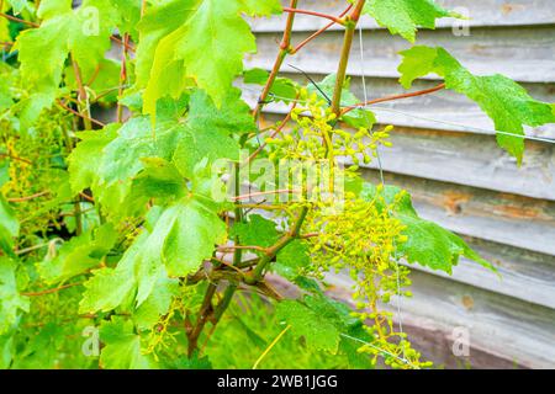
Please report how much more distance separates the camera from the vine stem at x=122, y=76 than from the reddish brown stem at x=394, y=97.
0.23 meters

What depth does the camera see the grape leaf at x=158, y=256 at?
1.12 meters

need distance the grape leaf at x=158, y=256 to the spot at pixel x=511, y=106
0.42 meters

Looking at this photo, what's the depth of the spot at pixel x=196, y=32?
1.04 meters

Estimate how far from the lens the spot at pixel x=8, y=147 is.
1.74 meters

